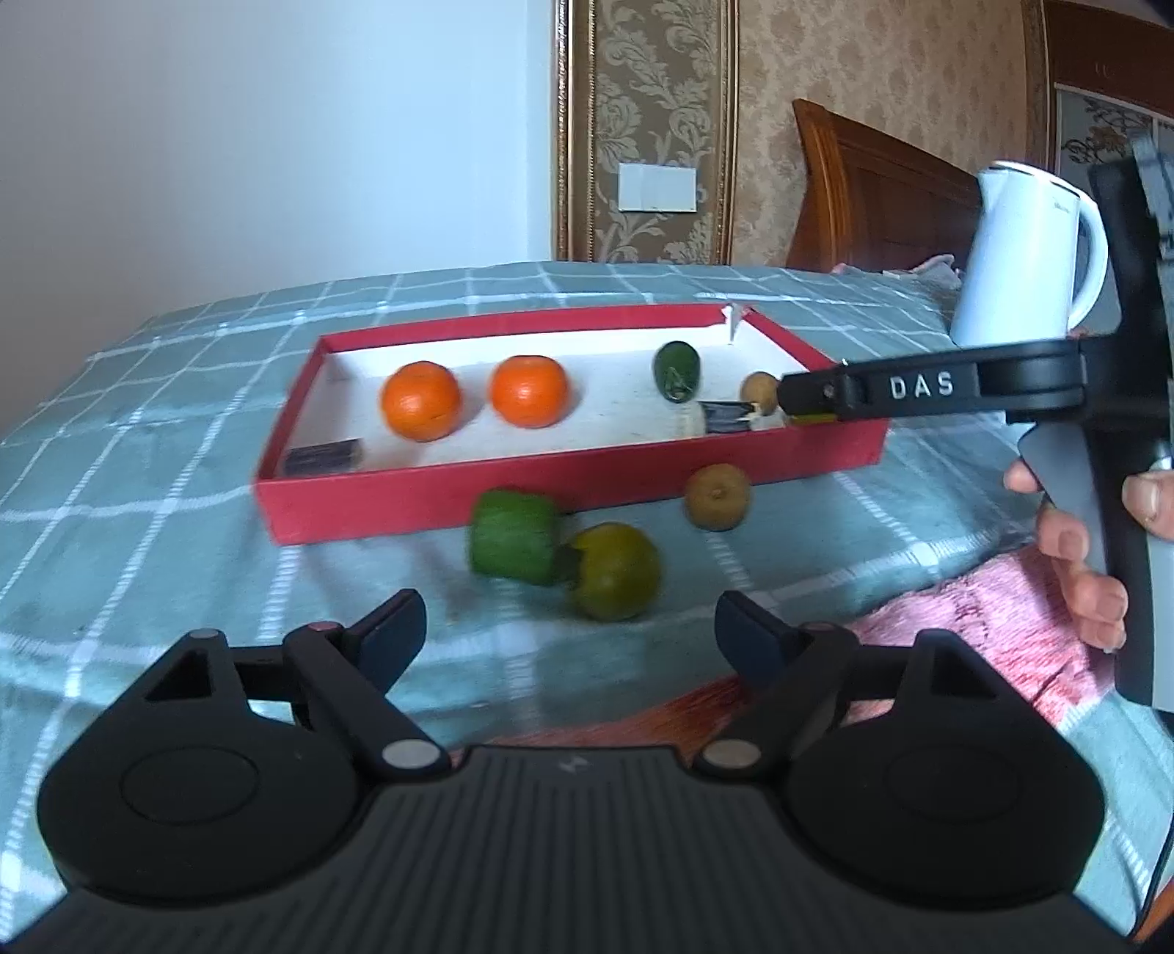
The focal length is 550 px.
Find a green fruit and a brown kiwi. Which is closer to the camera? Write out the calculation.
Green fruit: pixel (513, 538), depth ≈ 18.5 cm
Brown kiwi: pixel (717, 496), depth ≈ 21.4 cm
Compare the depths: 18.5 < 21.4
Closer to the camera: green fruit
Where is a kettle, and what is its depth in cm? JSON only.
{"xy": [1020, 257], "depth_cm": 38.3}
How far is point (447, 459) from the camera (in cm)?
26.6
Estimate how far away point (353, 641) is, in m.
0.102
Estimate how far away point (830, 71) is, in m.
0.976
